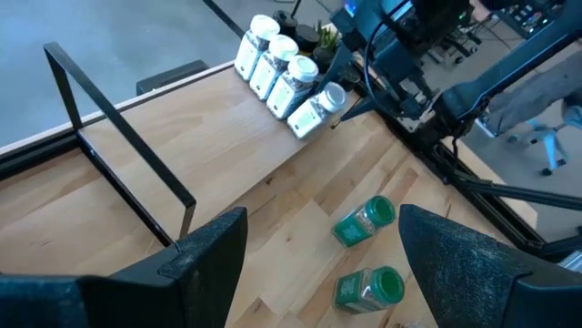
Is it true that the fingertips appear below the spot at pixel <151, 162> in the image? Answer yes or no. Yes.
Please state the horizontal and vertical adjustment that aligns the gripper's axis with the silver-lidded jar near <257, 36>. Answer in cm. The gripper should go 6.5 centimetres left and 8.9 centimetres up.
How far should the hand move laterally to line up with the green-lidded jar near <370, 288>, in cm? It's 8.6 centimetres right.
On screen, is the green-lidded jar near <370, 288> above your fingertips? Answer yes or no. No.
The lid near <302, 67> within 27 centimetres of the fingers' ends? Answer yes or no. No.
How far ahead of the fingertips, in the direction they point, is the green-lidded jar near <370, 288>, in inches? 7.7 inches or so.
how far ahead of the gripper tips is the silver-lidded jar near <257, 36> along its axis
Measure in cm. 39.6 centimetres more.
